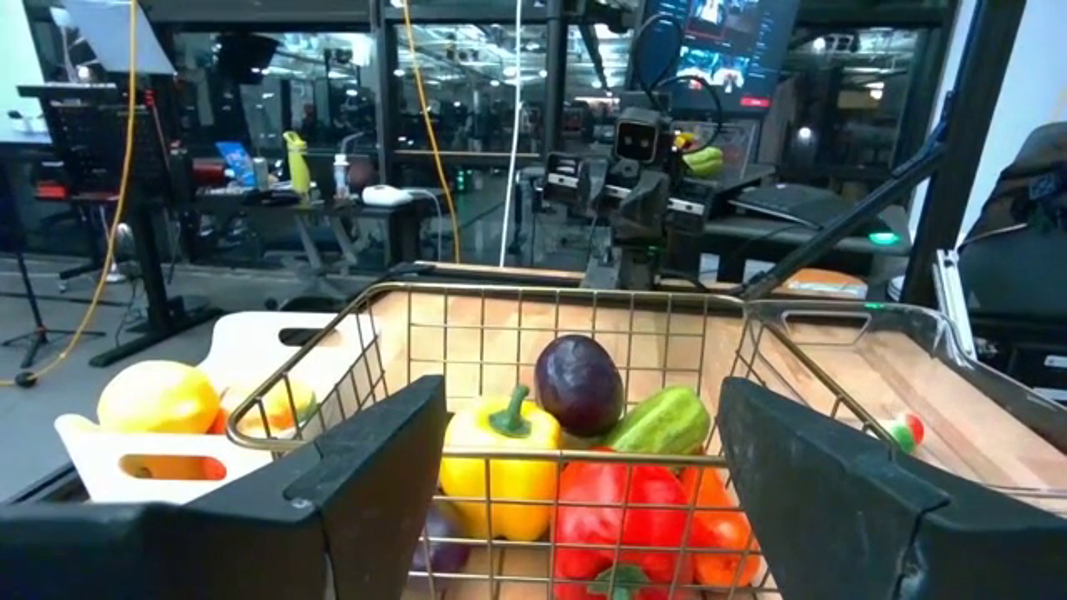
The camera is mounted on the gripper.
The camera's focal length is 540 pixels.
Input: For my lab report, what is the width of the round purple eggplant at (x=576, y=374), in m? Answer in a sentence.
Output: A gripper closing on the round purple eggplant at (x=576, y=374) needs an opening of about 0.066 m.
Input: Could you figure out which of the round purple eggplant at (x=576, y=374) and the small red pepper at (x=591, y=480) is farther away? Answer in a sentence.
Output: In this photo, of the round purple eggplant at (x=576, y=374) and the small red pepper at (x=591, y=480), the more distant one is the round purple eggplant.
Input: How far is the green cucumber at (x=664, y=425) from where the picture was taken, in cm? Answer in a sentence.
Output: The camera is separated from the green cucumber at (x=664, y=425) by 35.8 cm.
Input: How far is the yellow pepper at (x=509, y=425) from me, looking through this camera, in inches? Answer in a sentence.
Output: In this image, the depth of the yellow pepper at (x=509, y=425) is roughly 12.3 in.
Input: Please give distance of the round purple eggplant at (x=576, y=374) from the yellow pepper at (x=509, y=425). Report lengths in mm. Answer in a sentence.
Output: The round purple eggplant at (x=576, y=374) and the yellow pepper at (x=509, y=425) are 56 mm apart.
